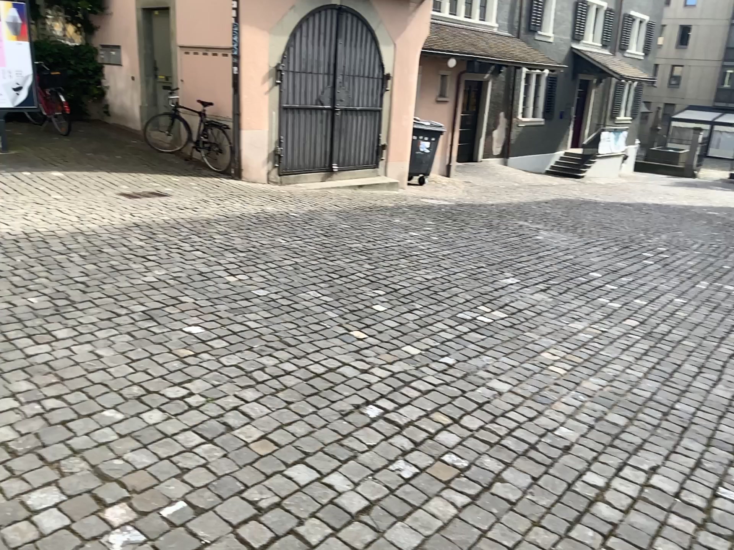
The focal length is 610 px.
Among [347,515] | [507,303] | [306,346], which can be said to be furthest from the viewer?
[507,303]

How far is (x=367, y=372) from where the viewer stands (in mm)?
3158

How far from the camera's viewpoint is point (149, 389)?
2695 millimetres

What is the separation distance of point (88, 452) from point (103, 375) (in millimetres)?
616

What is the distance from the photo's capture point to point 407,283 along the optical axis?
4.90 m

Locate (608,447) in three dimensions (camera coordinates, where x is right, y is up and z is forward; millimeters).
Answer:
(1097, -763, 2707)

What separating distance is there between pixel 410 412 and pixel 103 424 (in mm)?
1296

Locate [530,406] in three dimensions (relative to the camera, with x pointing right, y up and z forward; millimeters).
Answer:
(832, -646, 2994)

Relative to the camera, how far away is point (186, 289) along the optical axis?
13.3 feet

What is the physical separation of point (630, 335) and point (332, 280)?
2198 mm

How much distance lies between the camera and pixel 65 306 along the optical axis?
349 cm

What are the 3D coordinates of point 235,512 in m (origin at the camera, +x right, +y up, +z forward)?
(-0.41, -0.78, 2.00)

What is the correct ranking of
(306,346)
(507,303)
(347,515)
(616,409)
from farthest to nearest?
(507,303) → (306,346) → (616,409) → (347,515)

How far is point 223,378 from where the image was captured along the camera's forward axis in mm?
2881

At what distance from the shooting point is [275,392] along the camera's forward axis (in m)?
2.81

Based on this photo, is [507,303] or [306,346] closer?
[306,346]

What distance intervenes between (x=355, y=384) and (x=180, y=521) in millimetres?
1232

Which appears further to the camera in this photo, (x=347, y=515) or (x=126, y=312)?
(x=126, y=312)

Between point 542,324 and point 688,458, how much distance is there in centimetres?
169

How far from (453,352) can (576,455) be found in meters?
1.11

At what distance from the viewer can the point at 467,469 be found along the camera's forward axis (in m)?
2.40

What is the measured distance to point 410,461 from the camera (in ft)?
7.87

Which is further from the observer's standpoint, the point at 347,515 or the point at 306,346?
the point at 306,346
